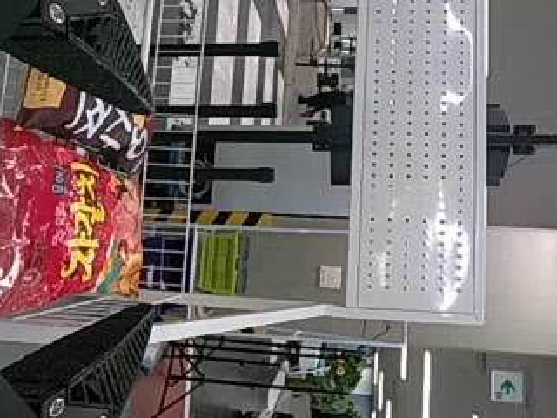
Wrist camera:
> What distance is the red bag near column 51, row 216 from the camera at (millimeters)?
382 mm
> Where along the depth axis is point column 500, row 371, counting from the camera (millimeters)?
2760 mm
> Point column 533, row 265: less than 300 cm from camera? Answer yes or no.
yes
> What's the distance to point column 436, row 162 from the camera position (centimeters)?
54.4 cm
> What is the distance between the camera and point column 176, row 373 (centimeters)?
264.3 cm
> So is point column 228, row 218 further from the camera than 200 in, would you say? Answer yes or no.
no
